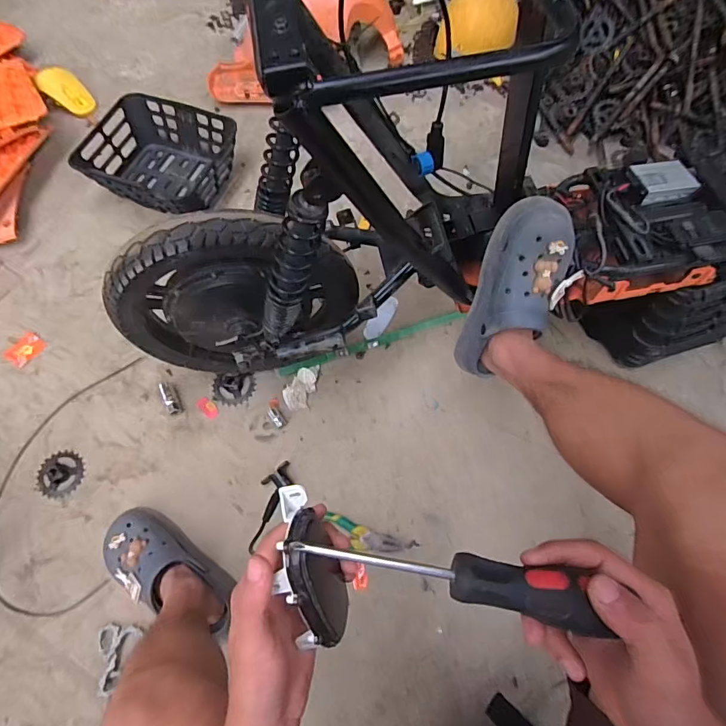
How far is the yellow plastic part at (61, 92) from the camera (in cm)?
121.8
